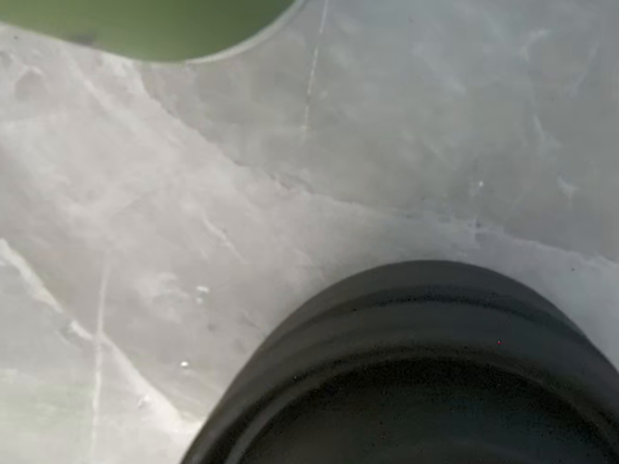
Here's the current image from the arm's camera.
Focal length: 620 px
depth at pixel [32, 424] = 0.149 metres.
pixel [393, 155] observed depth = 0.135 metres.
measured depth of pixel [198, 336] = 0.143 metres.
range to pixel [13, 53] = 0.147 metres.
distance camera to pixel [235, 288] = 0.141 metres.
pixel [5, 42] z-depth = 0.147 metres.
camera-to-pixel [355, 243] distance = 0.137 metres.
